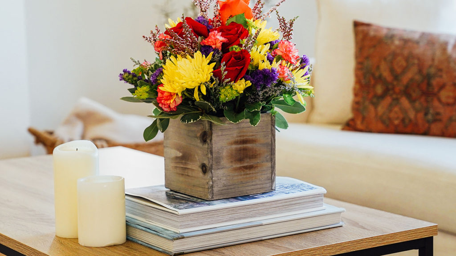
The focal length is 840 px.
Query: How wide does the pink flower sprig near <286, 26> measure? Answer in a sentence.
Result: The true width of the pink flower sprig near <286, 26> is 0.03 metres.
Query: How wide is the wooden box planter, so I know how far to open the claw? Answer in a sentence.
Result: For the wooden box planter, the width is 0.11 metres.
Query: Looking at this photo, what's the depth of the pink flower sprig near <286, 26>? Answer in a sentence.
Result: In camera coordinates, the pink flower sprig near <286, 26> has a depth of 1.24 metres.
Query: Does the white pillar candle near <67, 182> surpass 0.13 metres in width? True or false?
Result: false
